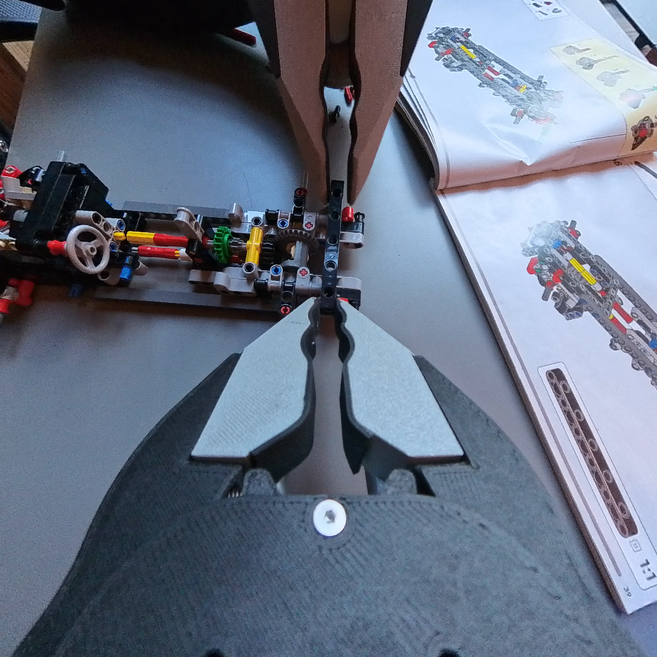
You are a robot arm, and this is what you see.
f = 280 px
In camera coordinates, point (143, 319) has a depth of 7 inches.
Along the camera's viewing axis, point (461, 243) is 8 inches out.
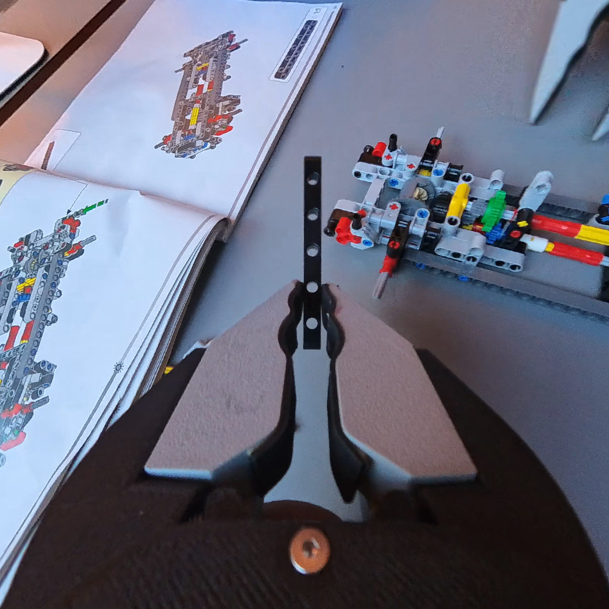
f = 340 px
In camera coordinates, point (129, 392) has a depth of 7 inches.
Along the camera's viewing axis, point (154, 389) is 3 inches out.
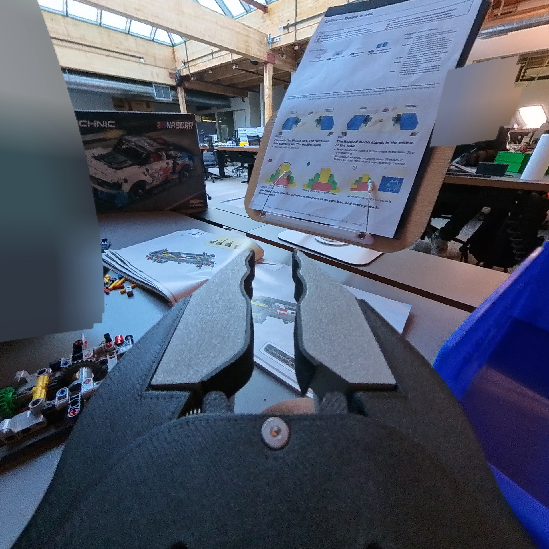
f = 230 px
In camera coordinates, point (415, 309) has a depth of 12 inches.
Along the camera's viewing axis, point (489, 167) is 48 inches out.
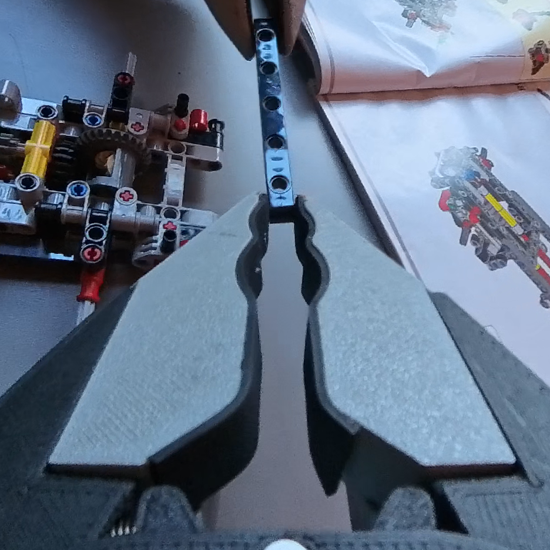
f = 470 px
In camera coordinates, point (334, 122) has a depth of 10 inches.
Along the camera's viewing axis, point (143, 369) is 3 inches out.
